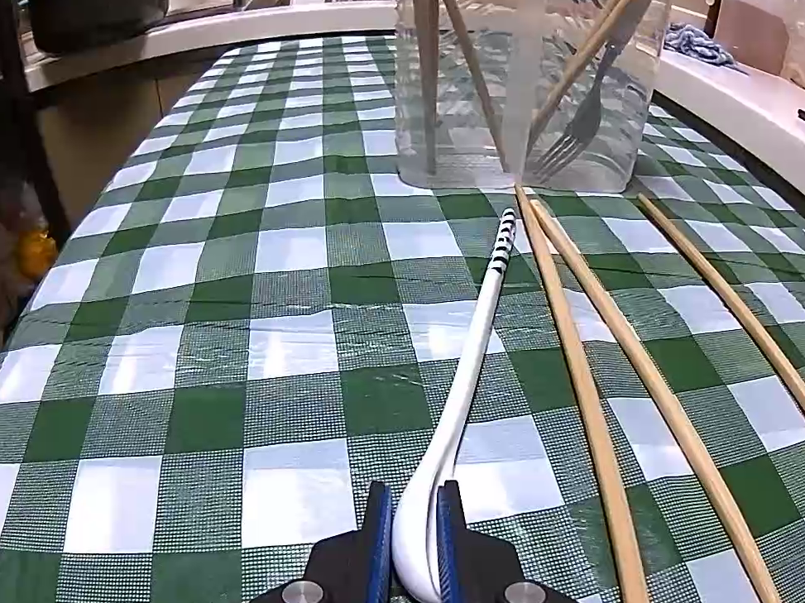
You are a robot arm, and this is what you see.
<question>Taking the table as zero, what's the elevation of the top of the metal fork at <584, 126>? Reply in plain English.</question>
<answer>Measured up from the table, the highest point of the metal fork at <584, 126> is at 2.9 inches.</answer>
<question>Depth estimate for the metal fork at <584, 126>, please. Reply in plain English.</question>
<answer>The camera sees the metal fork at <584, 126> at a depth of 9.7 inches.</answer>
